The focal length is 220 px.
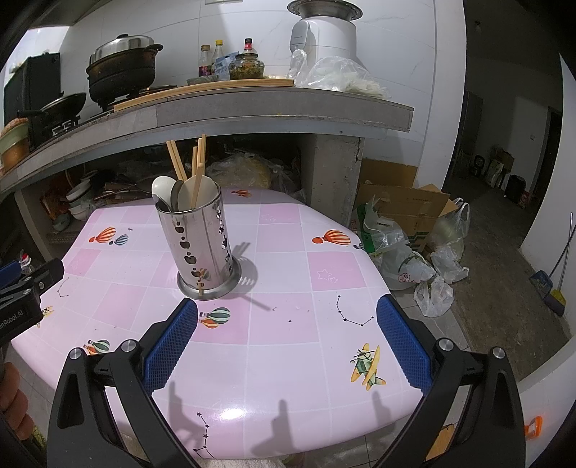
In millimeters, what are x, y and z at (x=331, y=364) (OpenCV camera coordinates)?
(59, 165, 251)

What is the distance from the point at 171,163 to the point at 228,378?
2.995 feet

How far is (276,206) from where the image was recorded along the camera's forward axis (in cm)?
56.7

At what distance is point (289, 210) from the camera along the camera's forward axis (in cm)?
55.4

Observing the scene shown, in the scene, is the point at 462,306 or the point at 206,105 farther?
the point at 462,306

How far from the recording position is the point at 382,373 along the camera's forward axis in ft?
0.748

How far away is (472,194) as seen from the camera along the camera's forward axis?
2116 mm

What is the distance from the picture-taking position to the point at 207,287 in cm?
33.4

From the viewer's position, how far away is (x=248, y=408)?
20.3 centimetres

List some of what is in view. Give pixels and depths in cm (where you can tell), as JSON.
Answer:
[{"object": "cardboard box", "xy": [407, 230]}, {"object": "perforated steel utensil holder", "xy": [201, 241], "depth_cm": 28.2}, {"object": "pink tiled table", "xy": [288, 274], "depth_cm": 39.0}]

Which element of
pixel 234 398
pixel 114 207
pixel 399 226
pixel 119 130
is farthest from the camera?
pixel 399 226

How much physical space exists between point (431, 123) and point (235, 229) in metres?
1.219

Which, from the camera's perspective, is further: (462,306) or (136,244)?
(462,306)

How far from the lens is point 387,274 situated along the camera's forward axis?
0.897 meters

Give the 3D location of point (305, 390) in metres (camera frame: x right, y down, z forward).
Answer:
(0.024, 0.186, 0.223)

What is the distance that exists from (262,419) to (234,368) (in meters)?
0.079

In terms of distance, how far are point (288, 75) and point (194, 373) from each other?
27.81 inches

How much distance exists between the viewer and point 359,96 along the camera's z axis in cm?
39.7
